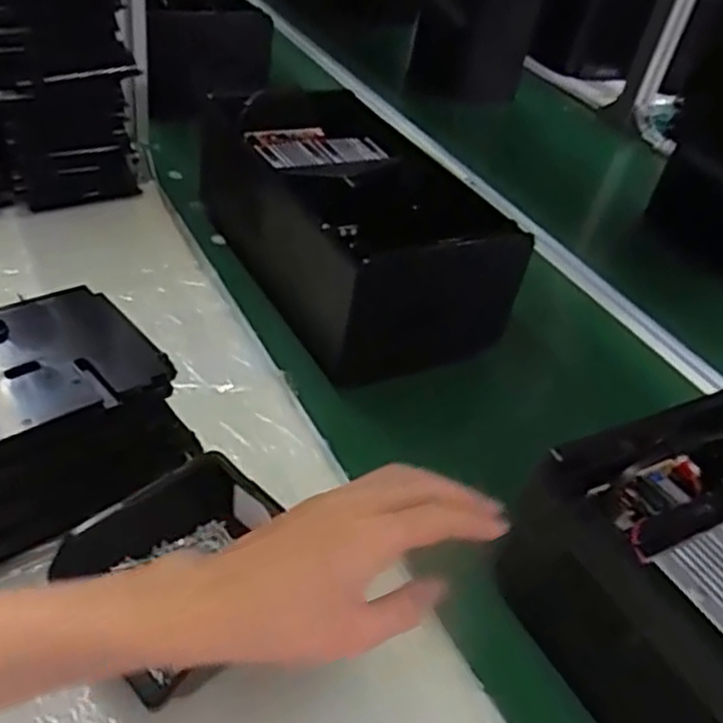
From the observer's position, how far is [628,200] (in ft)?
4.534

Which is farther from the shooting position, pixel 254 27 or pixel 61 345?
pixel 254 27

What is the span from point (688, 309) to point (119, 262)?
74.8cm

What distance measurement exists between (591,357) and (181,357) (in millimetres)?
675

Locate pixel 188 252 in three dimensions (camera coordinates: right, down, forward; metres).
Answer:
(-0.190, -0.120, 0.808)

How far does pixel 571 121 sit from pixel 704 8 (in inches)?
10.91

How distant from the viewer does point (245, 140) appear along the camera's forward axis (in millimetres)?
823

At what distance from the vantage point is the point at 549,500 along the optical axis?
46.1cm

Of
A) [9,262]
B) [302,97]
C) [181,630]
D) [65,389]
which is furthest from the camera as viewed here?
[302,97]

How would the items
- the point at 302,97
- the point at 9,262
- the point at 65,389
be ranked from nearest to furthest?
the point at 65,389 < the point at 9,262 < the point at 302,97

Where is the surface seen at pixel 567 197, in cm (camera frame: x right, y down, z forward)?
(38.7, -30.7, 141.2)

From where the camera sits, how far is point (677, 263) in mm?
1043

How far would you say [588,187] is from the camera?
4.573 ft

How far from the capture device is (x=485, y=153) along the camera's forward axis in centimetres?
140.8

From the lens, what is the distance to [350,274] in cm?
60.8

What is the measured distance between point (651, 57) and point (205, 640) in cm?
124.7

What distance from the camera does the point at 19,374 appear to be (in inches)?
19.13

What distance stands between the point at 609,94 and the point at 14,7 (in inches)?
41.75

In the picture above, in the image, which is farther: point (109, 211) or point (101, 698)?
point (109, 211)

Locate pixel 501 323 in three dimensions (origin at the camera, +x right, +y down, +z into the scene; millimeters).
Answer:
(136, -36, 725)

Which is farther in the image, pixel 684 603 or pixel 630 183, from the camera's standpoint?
pixel 630 183

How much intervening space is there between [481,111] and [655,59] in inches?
11.64

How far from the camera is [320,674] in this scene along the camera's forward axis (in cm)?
44.2
